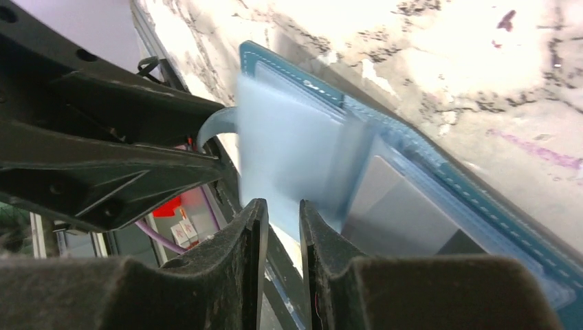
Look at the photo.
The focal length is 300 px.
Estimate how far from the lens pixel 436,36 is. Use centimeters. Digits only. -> 8.4
